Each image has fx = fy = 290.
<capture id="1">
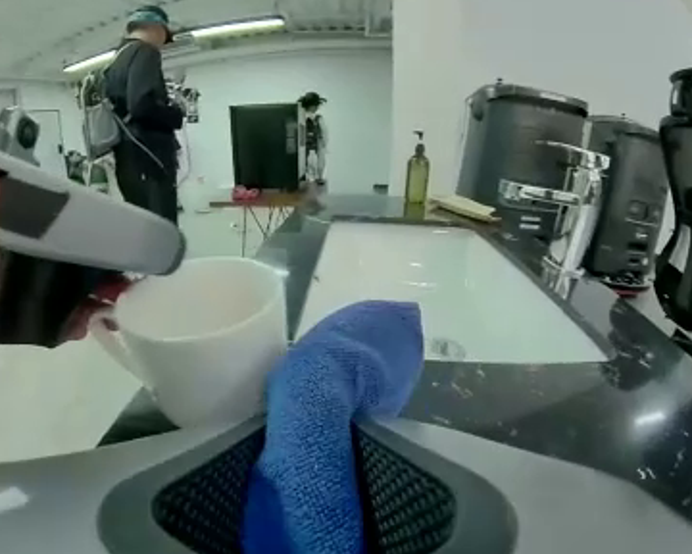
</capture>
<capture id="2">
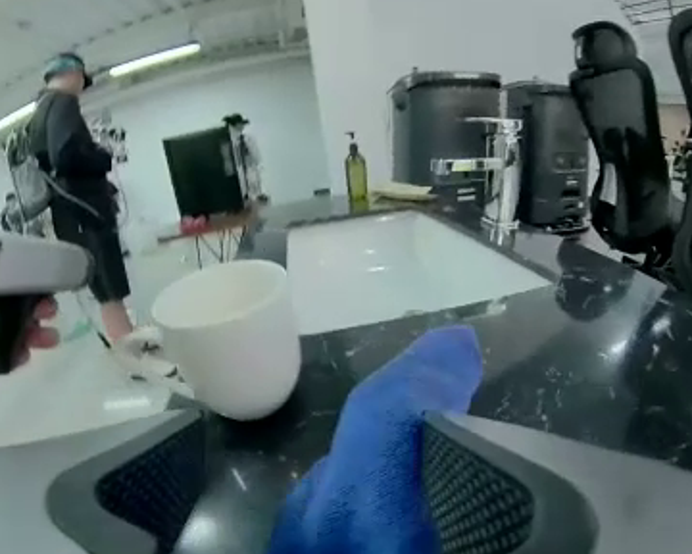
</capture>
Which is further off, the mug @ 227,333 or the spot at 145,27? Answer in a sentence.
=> The spot at 145,27 is the more distant one.
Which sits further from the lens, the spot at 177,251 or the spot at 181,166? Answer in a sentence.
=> I think the spot at 177,251.
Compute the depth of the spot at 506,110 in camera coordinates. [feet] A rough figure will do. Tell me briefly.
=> 5 ft or so.
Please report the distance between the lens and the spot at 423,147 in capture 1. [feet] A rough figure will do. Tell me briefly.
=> 2 ft.
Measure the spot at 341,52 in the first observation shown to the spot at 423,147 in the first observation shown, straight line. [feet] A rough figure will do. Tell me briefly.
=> Just about 13 ft.
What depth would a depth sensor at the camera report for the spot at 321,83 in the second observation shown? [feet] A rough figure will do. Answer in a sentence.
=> That's 4 ft.
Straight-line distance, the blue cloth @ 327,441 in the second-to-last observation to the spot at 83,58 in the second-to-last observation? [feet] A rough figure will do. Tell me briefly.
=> Just about 18 ft.
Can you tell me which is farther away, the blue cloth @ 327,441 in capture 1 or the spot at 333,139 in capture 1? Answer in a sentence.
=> The spot at 333,139 in capture 1, it's more distant.
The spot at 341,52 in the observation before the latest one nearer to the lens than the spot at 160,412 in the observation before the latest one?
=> no
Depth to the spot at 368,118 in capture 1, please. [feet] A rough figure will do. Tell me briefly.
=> About 13 ft.
